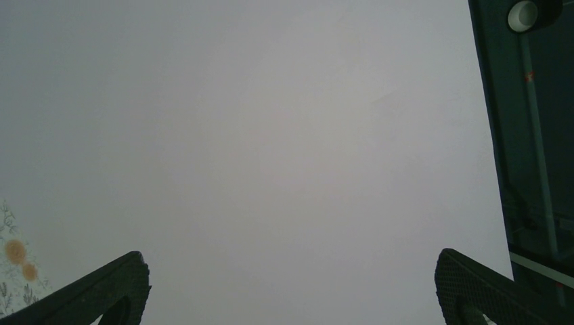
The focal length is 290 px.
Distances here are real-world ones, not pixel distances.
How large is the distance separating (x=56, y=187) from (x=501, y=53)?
2.528 metres

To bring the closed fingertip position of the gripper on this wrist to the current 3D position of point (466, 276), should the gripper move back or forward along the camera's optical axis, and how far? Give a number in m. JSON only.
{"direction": "back", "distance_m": 0.018}

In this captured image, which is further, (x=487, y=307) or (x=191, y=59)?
(x=191, y=59)

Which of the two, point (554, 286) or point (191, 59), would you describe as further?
point (554, 286)

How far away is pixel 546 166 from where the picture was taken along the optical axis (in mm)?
2099

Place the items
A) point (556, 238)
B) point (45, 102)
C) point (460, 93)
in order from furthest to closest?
point (556, 238) > point (460, 93) > point (45, 102)

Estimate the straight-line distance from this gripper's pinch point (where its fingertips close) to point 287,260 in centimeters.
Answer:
52.5

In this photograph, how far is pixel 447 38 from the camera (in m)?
0.612

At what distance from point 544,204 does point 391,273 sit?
226.6cm

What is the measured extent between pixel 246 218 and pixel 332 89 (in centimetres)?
30.3

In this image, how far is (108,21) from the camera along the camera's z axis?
47.4 cm

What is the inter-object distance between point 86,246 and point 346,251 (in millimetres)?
498

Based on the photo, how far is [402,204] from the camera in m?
0.636

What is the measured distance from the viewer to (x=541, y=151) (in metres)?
2.109

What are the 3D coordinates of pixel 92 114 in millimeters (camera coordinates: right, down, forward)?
(-331, -86, 486)

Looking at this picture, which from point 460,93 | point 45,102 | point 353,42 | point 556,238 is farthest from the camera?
point 556,238

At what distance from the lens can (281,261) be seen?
1.943 ft

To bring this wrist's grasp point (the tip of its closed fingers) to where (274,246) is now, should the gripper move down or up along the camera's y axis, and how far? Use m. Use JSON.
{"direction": "down", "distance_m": 0.129}

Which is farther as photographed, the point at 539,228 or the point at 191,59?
the point at 539,228

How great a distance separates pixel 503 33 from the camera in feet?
6.468

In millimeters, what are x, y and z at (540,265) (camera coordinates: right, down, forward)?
(1726, 688, 1970)

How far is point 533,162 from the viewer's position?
2154 millimetres

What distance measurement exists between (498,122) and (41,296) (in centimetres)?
254.1

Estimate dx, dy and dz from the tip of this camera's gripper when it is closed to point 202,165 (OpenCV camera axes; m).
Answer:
(-0.159, -0.033, 0.440)

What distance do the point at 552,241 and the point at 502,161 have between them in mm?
696

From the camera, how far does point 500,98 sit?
80.21 inches

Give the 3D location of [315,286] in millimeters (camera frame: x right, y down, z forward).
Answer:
(57, 258, 616)
